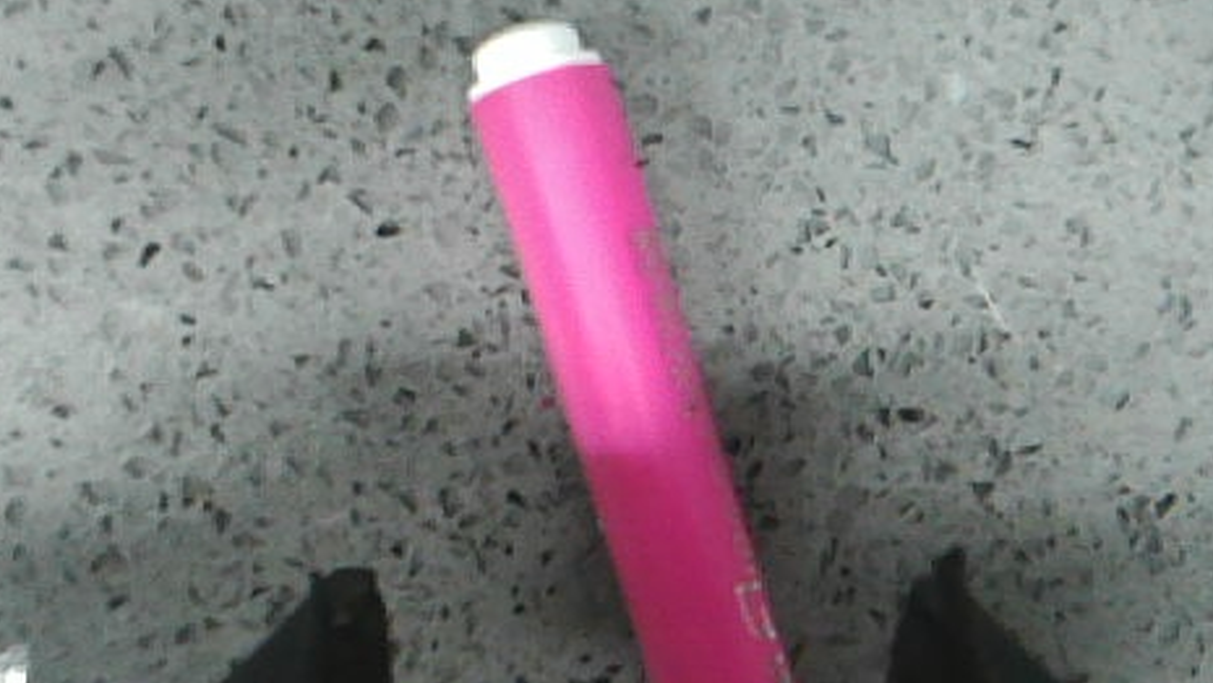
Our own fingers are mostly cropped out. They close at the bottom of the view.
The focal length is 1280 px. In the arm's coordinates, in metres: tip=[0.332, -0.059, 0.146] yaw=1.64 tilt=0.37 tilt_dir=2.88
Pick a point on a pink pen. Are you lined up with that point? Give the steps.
Pink pen: pixel (666, 509)
Spot straight below the gripper: (616, 604)
Error right in the picture ≈ 0.005 m
Error up in the picture ≈ 0.011 m
Picture right, in the arm's axes = (cos(yaw), sin(yaw)) = (cos(1.64), sin(1.64)) = (-0.069, 0.998)
Picture up, in the arm's axes = (-sin(yaw), cos(yaw)) = (-0.998, -0.069)
Move = error right × picture right + error up × picture up = 0.005 × (-0.069, 0.998) + 0.011 × (-0.998, -0.069) = (-0.011, 0.004) m
New position = tip + move = (0.332, -0.059) + (-0.011, 0.004) = (0.321, -0.055) m
Distance to move = √((-0.011)² + 0.004²) = 0.012 m
Lined up (within 0.02 m)? 0.012 < 0.02, so yes
